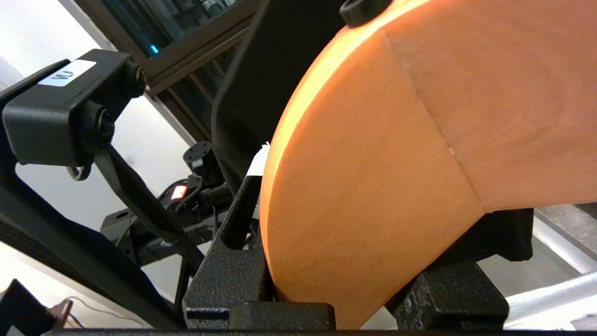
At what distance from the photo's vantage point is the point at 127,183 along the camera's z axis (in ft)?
0.718

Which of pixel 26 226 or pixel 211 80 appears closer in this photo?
pixel 26 226

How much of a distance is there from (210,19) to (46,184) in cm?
92.1

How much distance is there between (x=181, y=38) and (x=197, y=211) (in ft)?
3.530

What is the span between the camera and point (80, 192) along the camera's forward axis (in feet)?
3.777

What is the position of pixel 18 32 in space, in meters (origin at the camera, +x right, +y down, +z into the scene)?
(-1.054, -0.530, 1.109)

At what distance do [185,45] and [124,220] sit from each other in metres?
1.044

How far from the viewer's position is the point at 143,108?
1360mm

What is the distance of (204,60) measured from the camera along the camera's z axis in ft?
4.445

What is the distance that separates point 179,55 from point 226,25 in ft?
0.838

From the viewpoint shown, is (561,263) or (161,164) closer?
(561,263)

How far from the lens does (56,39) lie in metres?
1.149

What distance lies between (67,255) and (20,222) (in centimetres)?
2.8

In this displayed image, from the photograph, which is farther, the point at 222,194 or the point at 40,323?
the point at 40,323

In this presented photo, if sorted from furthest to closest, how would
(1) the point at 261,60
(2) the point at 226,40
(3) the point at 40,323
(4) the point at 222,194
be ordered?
(2) the point at 226,40
(3) the point at 40,323
(4) the point at 222,194
(1) the point at 261,60

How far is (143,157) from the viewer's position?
58.02 inches

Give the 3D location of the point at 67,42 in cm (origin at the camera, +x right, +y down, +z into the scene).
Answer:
(-91.5, -51.6, 116.3)

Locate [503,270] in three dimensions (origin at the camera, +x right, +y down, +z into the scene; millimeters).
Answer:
(793, 379, 1165)

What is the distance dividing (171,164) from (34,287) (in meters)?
0.708

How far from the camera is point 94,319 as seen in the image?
1.144 metres

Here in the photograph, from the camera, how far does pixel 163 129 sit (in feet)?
4.694

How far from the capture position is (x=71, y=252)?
0.526ft

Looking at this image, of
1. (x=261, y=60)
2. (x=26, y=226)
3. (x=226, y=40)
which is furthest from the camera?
(x=226, y=40)
